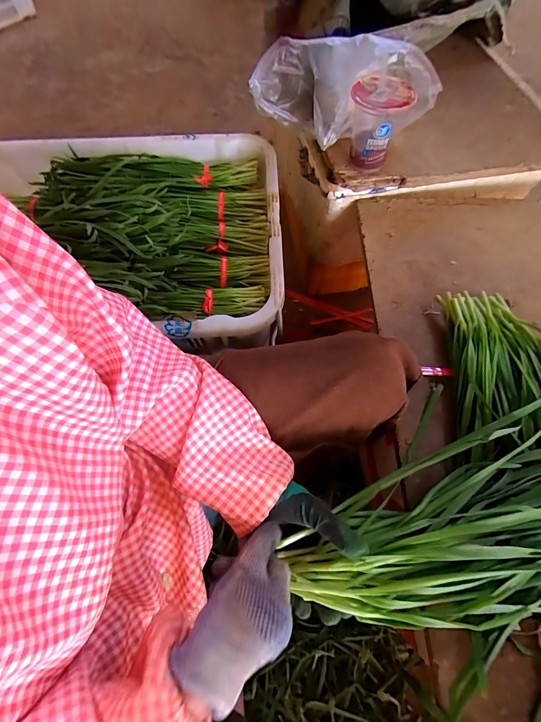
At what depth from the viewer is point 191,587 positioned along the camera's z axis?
1.130 ft

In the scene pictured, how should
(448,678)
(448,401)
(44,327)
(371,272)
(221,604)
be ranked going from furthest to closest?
(371,272), (448,401), (448,678), (221,604), (44,327)

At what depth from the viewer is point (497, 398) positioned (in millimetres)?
397

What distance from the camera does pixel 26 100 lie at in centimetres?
130.0

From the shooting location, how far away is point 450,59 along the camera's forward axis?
2.150 feet

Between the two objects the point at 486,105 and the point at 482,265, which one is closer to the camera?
the point at 482,265

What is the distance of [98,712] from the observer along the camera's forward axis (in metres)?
0.217

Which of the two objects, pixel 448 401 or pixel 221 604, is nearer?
pixel 221 604

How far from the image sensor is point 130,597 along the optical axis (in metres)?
0.315

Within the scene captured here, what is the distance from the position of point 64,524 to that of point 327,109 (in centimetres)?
65.4

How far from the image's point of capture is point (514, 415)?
36.7 centimetres

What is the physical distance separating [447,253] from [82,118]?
1515 mm

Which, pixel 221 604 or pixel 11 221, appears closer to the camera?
pixel 11 221

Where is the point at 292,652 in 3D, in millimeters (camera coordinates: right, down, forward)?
(36, 481, 510)

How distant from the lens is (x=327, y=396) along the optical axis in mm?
341

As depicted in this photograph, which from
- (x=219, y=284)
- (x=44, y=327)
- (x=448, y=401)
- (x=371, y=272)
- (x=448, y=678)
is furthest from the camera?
(x=219, y=284)

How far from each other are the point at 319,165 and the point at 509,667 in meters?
0.727

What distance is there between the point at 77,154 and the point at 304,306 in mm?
640

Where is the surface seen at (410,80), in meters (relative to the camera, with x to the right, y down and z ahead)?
(0.204, -0.410, 0.451)

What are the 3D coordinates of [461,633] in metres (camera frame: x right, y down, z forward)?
(0.199, 0.283, 0.320)

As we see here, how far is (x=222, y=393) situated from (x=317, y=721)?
612 mm

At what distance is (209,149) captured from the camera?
0.654 meters

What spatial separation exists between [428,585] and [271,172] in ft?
2.241
